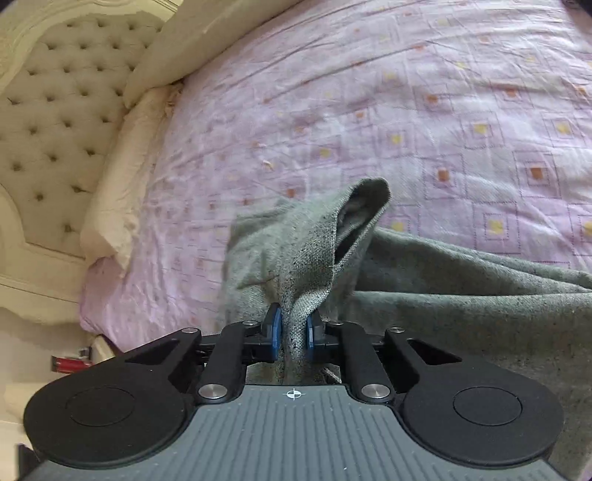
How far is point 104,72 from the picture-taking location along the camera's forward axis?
836mm

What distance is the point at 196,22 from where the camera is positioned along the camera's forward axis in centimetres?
69.8

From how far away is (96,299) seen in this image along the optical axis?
2.536 ft

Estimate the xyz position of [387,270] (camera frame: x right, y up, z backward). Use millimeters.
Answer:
(65, -16, -181)

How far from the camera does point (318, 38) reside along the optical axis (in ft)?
1.204

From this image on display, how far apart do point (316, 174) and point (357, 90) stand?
12.0cm

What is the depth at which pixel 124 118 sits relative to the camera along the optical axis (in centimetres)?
95.1

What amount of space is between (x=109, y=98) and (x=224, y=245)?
109.6 cm

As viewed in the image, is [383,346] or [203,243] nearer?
[383,346]

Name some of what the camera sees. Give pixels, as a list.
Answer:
- cream tufted headboard [55, 130]
- grey pants [307, 241]

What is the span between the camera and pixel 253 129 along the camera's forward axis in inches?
15.93

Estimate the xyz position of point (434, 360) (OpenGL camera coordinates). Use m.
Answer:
(0.044, -0.035, -0.073)

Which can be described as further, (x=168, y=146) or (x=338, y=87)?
(x=168, y=146)

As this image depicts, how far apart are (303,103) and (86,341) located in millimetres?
1136

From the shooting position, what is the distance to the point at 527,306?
0.110 m

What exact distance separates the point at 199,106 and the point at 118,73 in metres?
0.779

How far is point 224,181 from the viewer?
1.370 ft

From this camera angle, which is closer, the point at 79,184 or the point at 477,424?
the point at 477,424
